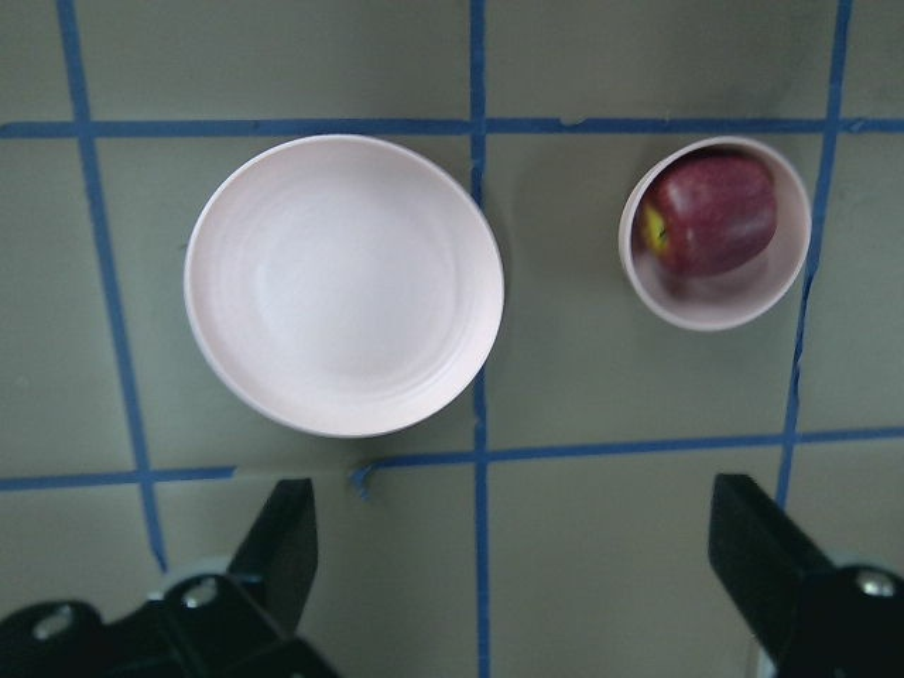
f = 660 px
<question>What's the distance between the gripper's fingertips and the bowl at pixel 726,300 in centimetres?</question>
<answer>approx. 33 centimeters</answer>
<question>Please say if the plate at pixel 343,267 is on the left or right of the tool.</question>
<answer>left</answer>
<question>In the direction the fingers point, how far is the plate at pixel 343,267 ahead of the jaws in centimetres?</question>
<answer>approx. 28 centimeters</answer>
<question>wrist cam says up or down from the tool axis for the plate at pixel 343,267?</question>
<answer>up</answer>
